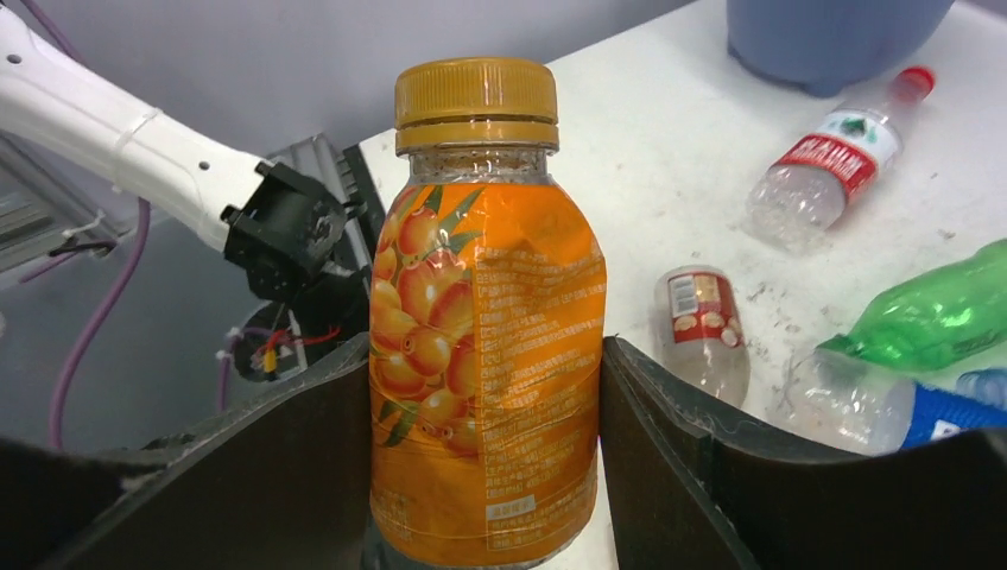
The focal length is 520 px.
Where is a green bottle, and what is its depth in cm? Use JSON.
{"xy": [931, 321], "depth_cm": 33.1}
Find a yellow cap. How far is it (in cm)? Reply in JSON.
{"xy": [473, 100], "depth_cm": 10.7}
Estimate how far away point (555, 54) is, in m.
0.72
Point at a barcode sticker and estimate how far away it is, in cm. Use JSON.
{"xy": [683, 284], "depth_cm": 37.6}
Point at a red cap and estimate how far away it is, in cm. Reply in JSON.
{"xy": [917, 74], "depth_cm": 46.9}
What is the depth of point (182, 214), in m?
0.37
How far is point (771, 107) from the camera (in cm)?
54.8
